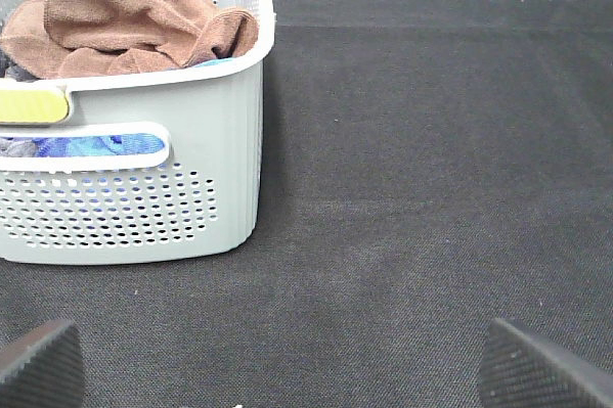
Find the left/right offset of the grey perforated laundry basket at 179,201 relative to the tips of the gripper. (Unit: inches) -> left: 2.9 in
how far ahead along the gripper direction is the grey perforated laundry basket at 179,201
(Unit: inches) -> 10.1 in
